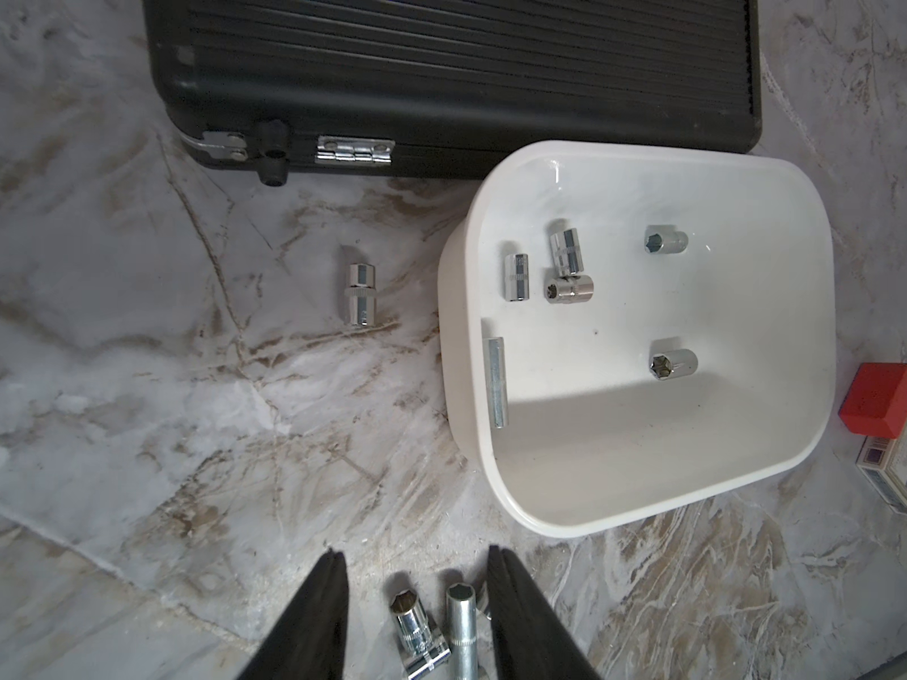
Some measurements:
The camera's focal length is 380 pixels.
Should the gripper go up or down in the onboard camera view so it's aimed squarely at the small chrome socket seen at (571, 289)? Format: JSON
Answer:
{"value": "up"}
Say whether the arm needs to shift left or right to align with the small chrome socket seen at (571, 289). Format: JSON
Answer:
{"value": "right"}
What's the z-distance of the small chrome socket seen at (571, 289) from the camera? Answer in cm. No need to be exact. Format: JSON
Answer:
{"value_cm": 23}
